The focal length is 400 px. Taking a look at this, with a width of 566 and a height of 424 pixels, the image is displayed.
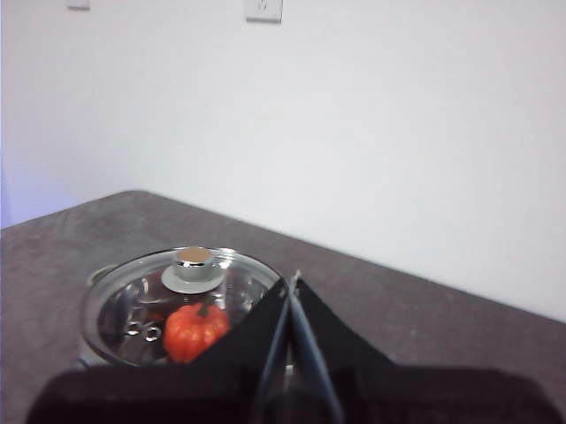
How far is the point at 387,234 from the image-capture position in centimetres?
85.6

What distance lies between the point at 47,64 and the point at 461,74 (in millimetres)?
1107

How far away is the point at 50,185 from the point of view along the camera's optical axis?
1315 mm

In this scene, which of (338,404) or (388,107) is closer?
(338,404)

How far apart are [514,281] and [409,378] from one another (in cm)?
82.6

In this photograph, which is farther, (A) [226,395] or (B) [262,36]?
(B) [262,36]

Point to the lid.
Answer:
(181,305)

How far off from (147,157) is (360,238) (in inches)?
24.53

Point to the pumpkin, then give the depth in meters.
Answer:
(196, 329), 0.467 meters

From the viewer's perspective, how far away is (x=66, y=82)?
1138 millimetres

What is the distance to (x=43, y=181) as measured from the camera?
1.325m

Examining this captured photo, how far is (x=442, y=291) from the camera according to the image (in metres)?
0.790

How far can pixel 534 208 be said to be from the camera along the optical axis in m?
0.712

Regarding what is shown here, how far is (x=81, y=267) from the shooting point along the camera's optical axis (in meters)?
0.753

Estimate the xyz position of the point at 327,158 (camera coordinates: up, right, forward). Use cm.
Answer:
(11.4, 8.2, 86.6)

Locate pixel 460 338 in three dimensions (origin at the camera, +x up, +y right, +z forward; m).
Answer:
(-0.211, 0.280, 0.659)

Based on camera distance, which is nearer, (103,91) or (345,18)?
(345,18)

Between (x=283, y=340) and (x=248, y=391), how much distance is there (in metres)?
0.048

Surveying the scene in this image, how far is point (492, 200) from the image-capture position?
0.741m
